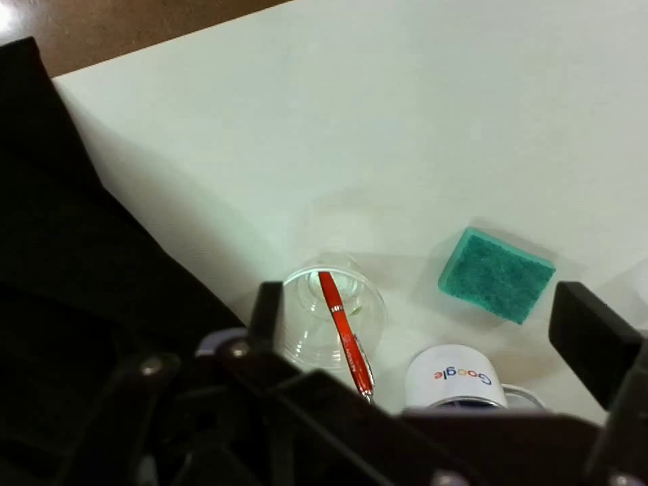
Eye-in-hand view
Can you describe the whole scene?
A camera looks down past dark gripper fingers at a white tabletop. On it are a teal-green sponge, a white mug with a colorful Google logo lying on its side, and a clear container with a red pen in it. Something black covers the left side, and a bit of brown floor shows at the top left.
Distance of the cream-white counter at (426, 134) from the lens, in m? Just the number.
0.403
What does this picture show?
It shows a robot gripper over a white surface holding a green sponge, a clear container with a red pen, and a white mug.
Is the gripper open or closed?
The gripper is open, with its two fingers spread wide apart.
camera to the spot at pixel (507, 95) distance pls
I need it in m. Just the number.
0.387
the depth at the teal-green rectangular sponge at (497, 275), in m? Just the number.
0.425
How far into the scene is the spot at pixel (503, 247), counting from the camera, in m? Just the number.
0.421
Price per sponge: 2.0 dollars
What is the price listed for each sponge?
The listed price is 2.0 dollars per sponge.
